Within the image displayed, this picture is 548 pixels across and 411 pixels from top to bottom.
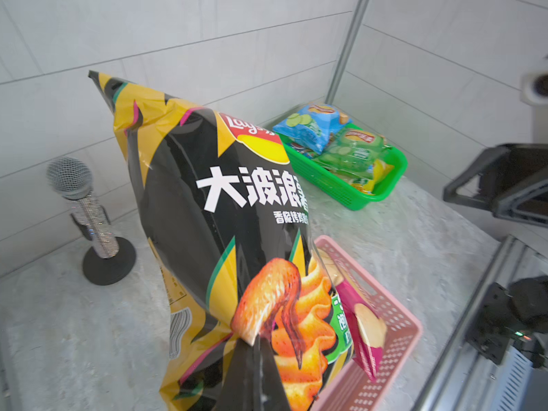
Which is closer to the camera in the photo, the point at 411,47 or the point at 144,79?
the point at 144,79

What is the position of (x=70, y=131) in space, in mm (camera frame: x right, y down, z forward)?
(-395, -136, 419)

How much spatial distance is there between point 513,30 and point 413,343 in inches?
27.60

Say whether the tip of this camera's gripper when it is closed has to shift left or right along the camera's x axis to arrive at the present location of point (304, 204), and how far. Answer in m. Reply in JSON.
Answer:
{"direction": "right", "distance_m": 0.026}

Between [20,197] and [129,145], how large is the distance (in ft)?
1.756

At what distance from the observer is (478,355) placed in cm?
52.0

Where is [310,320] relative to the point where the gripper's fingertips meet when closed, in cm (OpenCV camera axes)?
(2.5, -0.2, 1.9)

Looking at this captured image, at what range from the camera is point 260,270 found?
9.7 centimetres

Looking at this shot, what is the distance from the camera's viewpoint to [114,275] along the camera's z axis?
0.476m

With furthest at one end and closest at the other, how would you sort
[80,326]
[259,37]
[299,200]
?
[259,37]
[80,326]
[299,200]

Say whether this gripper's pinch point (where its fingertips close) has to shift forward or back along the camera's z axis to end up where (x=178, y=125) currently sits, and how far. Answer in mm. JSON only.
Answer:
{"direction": "forward", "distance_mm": 18}

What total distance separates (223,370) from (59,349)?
53.4cm

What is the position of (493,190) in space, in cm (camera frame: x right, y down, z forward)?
(22.7, -1.4, 26.1)

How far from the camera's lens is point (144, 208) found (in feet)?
0.334

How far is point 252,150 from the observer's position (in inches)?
5.06

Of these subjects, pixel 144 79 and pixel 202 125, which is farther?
pixel 144 79

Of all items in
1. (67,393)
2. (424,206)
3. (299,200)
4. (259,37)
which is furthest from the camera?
(424,206)

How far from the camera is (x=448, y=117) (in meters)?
0.745

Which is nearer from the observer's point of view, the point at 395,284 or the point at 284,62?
the point at 395,284

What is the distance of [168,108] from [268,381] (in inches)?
4.64

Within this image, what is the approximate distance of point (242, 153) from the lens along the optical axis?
12.1cm

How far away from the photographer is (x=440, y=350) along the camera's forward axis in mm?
519

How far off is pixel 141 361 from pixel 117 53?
0.538 m

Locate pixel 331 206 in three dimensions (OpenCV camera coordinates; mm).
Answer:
(169, 4, 717)

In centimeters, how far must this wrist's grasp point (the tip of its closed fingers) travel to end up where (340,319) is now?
5.9

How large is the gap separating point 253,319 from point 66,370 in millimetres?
529

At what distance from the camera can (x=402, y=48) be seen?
2.458 feet
